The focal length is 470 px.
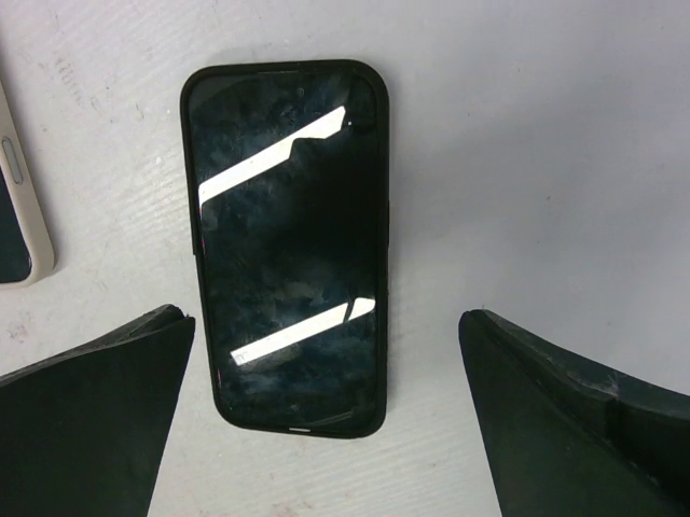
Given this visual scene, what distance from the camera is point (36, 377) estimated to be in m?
0.083

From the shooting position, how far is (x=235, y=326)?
193mm

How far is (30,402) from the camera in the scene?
2.84 inches

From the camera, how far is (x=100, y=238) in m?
0.201

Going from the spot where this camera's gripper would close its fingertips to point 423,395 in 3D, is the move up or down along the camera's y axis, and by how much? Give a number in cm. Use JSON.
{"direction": "down", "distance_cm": 4.3}

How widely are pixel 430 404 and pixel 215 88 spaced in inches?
6.17

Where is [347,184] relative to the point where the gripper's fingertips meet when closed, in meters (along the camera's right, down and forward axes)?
(0.008, -0.045, 0.021)

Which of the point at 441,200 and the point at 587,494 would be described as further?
the point at 441,200

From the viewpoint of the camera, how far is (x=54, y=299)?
0.213 metres

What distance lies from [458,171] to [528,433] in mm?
102

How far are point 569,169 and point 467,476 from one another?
0.471 feet

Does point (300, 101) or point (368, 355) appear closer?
point (300, 101)

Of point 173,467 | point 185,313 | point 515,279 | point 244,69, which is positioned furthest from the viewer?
point 173,467

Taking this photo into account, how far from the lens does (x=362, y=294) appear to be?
0.600ft

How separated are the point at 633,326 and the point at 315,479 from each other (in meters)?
0.158

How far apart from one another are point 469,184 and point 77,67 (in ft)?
0.521

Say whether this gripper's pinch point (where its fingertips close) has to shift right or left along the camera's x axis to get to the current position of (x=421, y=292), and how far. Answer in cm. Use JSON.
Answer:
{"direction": "right", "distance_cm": 3.8}

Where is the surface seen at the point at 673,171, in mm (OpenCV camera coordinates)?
(117, -31, 167)

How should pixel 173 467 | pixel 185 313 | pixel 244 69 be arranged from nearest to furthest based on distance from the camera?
pixel 244 69 → pixel 185 313 → pixel 173 467

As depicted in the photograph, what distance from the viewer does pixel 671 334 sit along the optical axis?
0.609 ft

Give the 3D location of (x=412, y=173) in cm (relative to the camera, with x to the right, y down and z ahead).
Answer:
(2.5, -3.2, 17.8)

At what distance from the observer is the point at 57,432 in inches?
3.01

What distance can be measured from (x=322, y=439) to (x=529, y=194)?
0.467 feet

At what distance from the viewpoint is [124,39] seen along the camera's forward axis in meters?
0.174

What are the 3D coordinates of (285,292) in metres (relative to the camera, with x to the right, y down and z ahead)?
(-0.024, 0.013, 0.186)

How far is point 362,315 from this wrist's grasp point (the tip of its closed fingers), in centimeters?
3.9

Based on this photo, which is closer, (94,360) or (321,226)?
(94,360)
